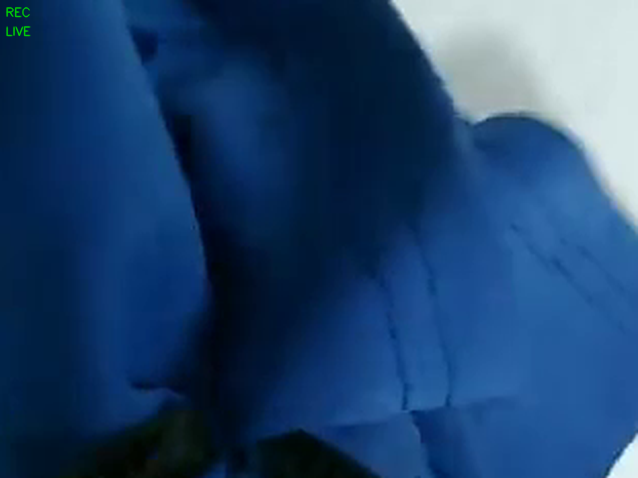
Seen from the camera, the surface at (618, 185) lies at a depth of 20.3 cm.
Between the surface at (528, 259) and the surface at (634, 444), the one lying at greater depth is the surface at (634, 444).
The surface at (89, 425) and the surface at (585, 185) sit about 11.4 cm from each other.
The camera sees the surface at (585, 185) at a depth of 19.4 cm.
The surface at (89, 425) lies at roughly 13.3 cm from the camera.
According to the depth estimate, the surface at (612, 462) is 20.9 cm from the camera.
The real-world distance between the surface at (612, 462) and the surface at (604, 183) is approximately 6.2 cm.
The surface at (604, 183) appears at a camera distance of 20.2 cm.
